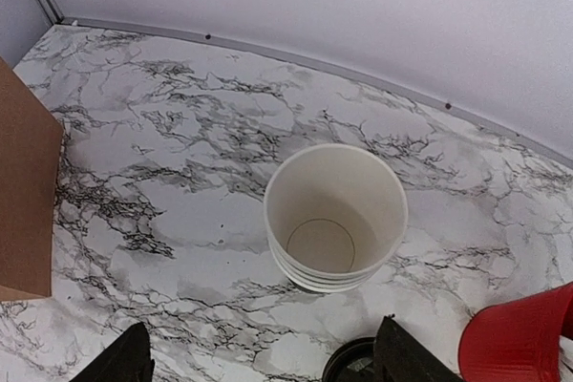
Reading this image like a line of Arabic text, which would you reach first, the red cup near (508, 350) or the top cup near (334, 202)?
the red cup

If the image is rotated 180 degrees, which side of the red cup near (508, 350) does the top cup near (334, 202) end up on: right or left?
right

